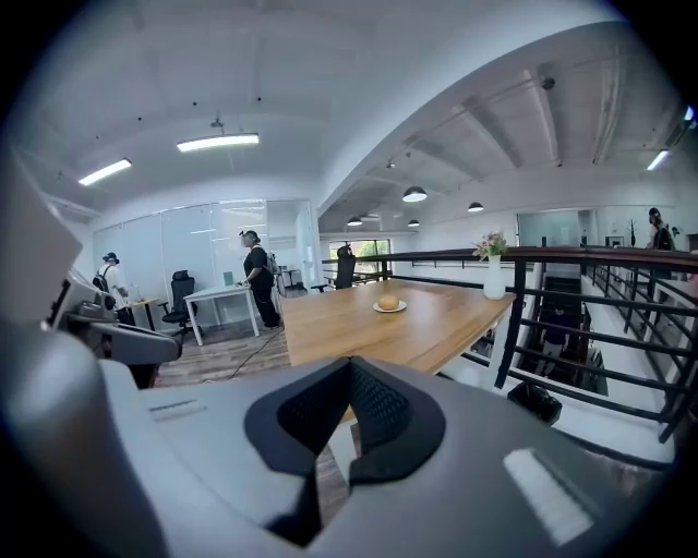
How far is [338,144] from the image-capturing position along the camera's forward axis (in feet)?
7.516

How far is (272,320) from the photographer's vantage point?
2654 millimetres

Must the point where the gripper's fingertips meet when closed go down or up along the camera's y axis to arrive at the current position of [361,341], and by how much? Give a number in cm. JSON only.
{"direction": "down", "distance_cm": 15.0}

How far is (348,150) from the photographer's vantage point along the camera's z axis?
6.684 ft

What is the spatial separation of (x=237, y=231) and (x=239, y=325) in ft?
6.247

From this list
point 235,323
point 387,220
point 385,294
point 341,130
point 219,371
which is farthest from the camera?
point 387,220

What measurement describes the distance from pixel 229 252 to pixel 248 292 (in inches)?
56.09

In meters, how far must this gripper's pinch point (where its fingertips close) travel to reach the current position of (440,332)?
0.480

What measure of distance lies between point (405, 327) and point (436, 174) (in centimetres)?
573.4

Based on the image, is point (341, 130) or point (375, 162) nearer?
point (375, 162)

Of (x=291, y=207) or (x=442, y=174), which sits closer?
(x=291, y=207)

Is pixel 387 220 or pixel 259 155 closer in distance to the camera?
pixel 259 155

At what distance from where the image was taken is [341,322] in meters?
0.661

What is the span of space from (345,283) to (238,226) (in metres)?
2.658

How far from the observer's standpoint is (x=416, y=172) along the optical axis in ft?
14.309

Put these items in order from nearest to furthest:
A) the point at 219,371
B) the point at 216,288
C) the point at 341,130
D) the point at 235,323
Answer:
1. the point at 219,371
2. the point at 341,130
3. the point at 216,288
4. the point at 235,323

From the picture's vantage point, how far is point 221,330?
8.354 ft

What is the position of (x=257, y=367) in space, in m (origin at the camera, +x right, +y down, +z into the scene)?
(-0.994, 0.988, 1.520)

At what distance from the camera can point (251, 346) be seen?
200.3cm

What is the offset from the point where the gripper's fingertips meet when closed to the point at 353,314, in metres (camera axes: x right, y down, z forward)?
(0.025, 0.119, 0.631)

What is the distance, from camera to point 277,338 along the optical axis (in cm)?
221.9

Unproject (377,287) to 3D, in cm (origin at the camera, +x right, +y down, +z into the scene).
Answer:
(21.3, 8.0, 124.5)

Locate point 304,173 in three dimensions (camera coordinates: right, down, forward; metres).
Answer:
(-1.032, -2.360, 3.360)

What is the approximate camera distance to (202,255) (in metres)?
2.671

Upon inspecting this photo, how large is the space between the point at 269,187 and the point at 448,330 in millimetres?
3939

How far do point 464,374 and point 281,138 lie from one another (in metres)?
4.279

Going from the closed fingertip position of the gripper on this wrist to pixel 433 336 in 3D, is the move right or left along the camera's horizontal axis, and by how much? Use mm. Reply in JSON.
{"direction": "right", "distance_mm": 263}
